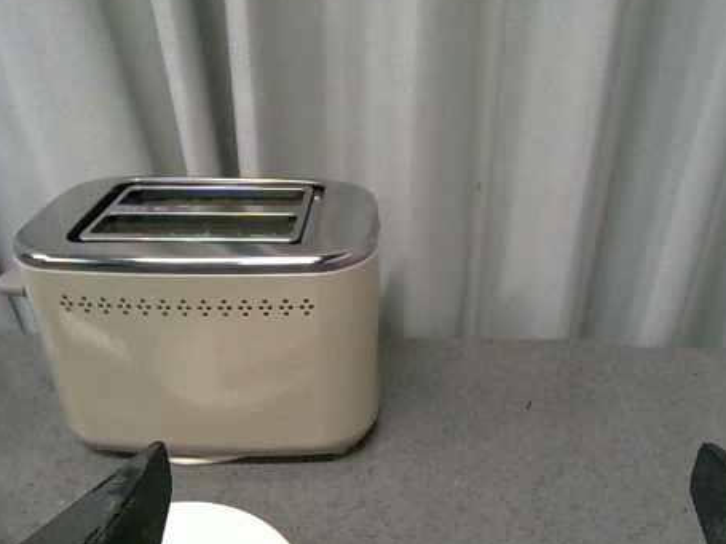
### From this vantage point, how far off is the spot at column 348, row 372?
about 45.1 centimetres

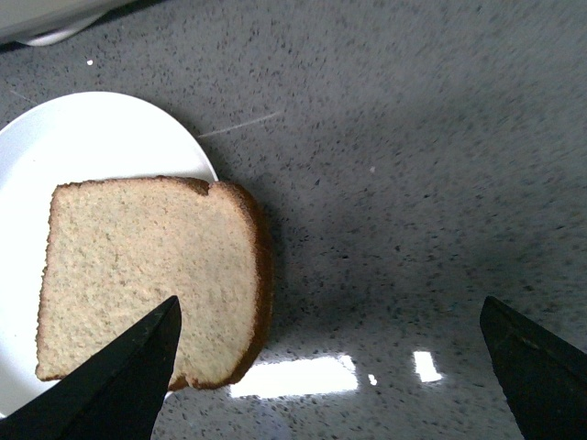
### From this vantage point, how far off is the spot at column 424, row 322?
about 17.3 centimetres

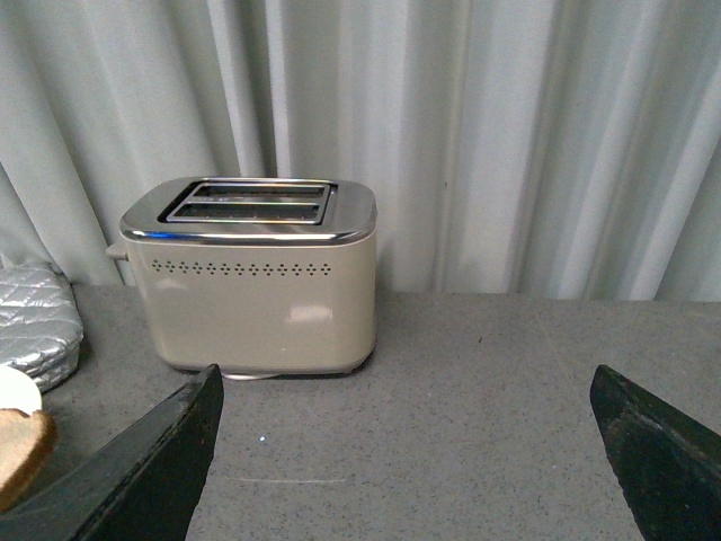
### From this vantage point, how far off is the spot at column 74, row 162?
about 59.6 centimetres

